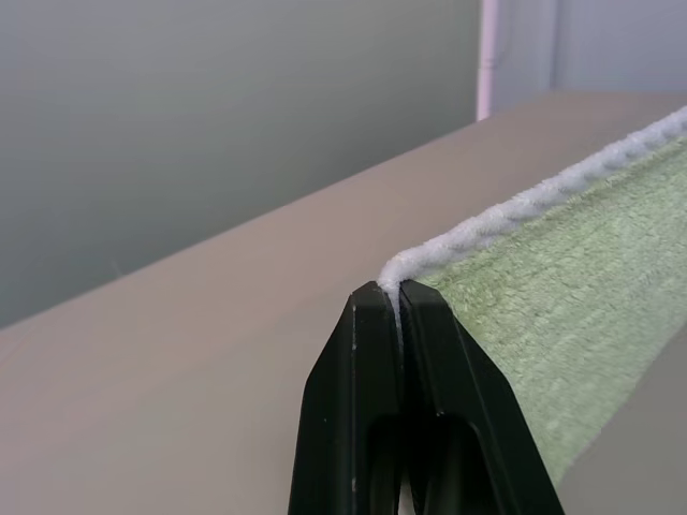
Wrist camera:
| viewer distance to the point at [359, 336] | 0.071 m |
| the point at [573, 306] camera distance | 0.118 m |
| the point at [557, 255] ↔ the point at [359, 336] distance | 0.069 m |
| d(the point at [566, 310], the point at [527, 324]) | 0.015 m |
